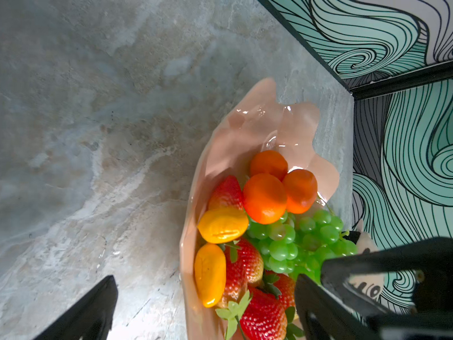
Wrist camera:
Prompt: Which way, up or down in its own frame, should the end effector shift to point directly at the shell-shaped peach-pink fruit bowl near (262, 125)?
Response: up

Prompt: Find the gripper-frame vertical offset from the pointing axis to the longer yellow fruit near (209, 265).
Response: down by 2.8 centimeters

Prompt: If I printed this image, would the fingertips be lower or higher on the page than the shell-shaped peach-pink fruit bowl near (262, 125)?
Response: lower

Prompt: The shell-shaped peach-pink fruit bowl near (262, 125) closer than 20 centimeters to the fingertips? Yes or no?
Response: yes

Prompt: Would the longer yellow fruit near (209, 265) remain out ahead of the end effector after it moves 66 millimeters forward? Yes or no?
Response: no

